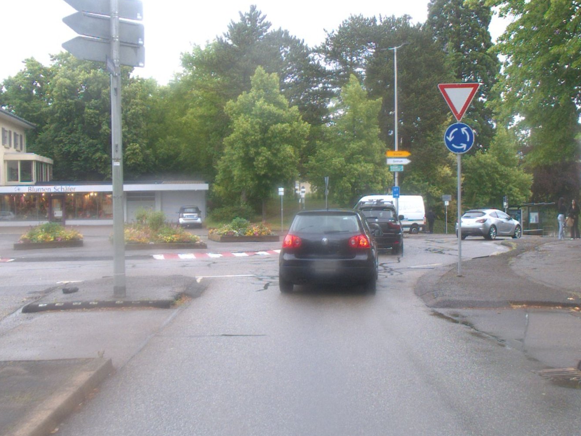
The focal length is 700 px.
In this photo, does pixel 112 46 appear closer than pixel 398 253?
Yes

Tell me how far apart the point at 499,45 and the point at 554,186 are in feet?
147

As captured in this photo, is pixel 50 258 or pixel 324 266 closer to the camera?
pixel 324 266

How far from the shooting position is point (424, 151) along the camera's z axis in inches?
2162

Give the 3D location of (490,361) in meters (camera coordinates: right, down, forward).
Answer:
(2.01, 1.37, 7.09)

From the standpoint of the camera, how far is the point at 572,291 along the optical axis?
38.4 feet

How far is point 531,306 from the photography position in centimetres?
1074

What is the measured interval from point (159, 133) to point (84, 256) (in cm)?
5268

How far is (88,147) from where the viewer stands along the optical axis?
225 feet

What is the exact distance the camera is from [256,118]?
4787cm

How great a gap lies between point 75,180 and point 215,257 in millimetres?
44039

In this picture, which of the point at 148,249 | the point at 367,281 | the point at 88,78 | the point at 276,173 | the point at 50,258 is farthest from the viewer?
the point at 88,78

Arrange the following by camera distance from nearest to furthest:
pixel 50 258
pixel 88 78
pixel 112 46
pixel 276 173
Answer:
pixel 112 46, pixel 50 258, pixel 276 173, pixel 88 78

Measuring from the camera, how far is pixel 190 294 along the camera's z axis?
11.9 meters

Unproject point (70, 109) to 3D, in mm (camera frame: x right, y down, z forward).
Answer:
(-21305, -10052, 67805)

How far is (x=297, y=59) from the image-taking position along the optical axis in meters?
69.7

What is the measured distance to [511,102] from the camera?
23.0 m

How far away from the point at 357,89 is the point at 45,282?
4077 centimetres

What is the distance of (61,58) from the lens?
73817mm

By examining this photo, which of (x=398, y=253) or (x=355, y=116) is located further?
(x=355, y=116)

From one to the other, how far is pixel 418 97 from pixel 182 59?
86.6 feet

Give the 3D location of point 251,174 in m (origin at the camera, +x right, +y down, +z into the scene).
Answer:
(-2.64, -2.85, 47.97)

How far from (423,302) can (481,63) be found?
62.0m
